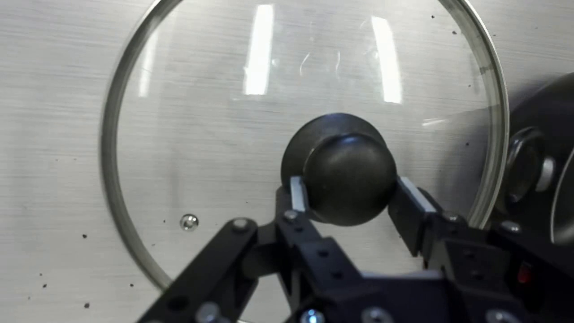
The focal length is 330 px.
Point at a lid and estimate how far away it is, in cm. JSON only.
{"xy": [238, 67], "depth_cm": 33.1}
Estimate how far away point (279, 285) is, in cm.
38.9
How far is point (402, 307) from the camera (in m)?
0.09
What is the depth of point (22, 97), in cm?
30.4
